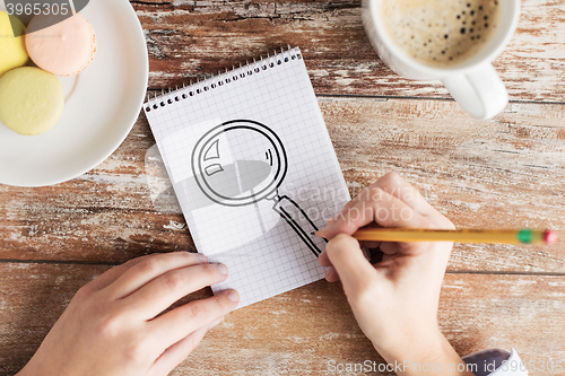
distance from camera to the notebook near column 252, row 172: 37.1cm
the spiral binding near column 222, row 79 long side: 11.5cm
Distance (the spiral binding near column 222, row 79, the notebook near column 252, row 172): 6.8cm
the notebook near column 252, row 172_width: 11.4cm
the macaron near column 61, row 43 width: 4.5cm
